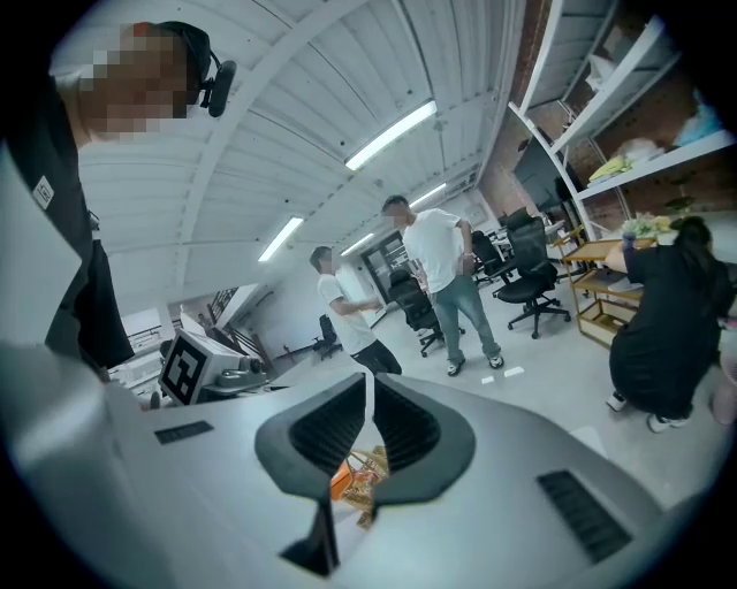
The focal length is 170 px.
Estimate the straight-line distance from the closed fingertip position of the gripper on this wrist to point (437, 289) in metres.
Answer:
1.404

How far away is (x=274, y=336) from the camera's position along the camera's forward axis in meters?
4.780

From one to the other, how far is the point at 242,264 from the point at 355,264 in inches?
115.92

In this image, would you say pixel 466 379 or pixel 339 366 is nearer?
pixel 466 379

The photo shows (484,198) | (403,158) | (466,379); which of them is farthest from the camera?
(484,198)

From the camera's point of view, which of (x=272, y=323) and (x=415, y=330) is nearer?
(x=415, y=330)

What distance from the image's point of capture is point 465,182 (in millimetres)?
4099

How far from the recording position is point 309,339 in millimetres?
4634

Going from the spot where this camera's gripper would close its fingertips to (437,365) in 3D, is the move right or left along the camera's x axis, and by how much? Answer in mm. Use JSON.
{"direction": "right", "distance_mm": 750}

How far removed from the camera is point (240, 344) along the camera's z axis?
496.2cm

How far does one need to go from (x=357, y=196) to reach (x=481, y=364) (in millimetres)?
3310

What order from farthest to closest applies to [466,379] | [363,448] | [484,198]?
[484,198]
[466,379]
[363,448]

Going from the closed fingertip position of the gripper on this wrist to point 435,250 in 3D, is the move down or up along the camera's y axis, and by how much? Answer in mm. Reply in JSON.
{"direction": "up", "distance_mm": 369}

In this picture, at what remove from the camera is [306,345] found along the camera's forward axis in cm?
463.2

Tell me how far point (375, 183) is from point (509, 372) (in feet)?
11.177

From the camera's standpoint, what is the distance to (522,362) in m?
1.088

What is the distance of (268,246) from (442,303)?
8.508 ft

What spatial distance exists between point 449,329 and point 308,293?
13.083 ft

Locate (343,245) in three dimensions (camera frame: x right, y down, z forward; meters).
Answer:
(-0.745, -1.272, 4.791)

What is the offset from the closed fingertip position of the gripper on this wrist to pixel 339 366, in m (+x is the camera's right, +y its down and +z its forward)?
(-0.610, 1.456, 3.168)

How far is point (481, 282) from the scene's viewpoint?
147.46 inches

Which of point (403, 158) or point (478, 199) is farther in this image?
point (478, 199)

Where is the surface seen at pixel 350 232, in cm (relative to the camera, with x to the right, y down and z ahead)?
(-54.1, -159.9, 466.8)

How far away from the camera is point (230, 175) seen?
1381mm

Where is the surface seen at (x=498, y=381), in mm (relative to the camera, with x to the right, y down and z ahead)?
(998, 710, 1091)

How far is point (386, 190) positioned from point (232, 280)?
3.931 metres

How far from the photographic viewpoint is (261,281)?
425.1 cm
